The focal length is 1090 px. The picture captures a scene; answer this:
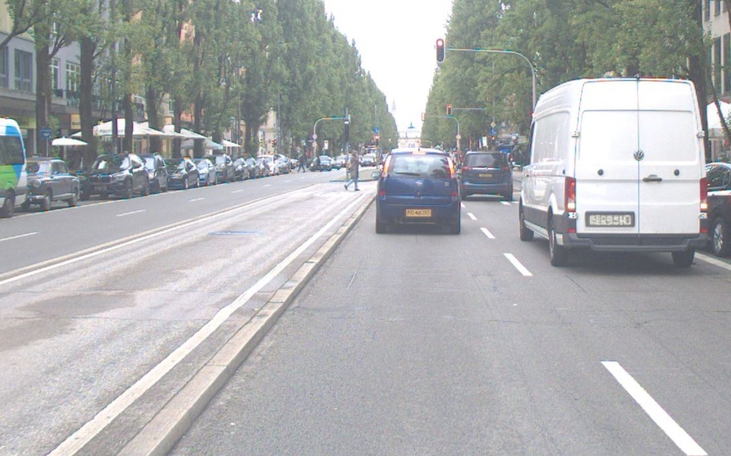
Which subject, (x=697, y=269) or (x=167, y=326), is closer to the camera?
(x=167, y=326)

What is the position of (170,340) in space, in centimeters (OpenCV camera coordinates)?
(-149, 81, 851)

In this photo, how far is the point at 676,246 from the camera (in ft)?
45.9

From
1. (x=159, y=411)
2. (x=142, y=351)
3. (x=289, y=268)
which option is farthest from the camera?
(x=289, y=268)

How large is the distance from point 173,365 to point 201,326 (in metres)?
1.64

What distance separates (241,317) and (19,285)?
3.70 m

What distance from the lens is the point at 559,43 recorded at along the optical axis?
59607 mm

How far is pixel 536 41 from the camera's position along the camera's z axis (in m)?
65.3

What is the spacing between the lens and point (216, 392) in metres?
6.85

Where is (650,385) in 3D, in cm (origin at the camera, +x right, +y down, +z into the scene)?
(194, 103, 738)

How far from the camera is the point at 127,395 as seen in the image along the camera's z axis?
6.64m

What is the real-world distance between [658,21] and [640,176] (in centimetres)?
2533

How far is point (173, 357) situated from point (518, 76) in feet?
232

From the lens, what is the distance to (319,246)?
1694 centimetres

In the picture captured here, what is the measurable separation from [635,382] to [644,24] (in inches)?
1239

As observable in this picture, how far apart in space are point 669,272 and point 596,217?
128cm

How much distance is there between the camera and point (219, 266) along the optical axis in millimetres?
14021

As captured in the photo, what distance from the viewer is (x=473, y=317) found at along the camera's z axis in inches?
405

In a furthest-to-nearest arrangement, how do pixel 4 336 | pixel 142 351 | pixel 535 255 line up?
1. pixel 535 255
2. pixel 4 336
3. pixel 142 351

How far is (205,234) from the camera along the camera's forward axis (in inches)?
774

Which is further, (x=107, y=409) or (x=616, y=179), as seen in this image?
(x=616, y=179)

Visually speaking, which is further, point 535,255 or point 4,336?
point 535,255

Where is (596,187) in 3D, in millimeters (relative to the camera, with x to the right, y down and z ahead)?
(3029, -504, 14120)
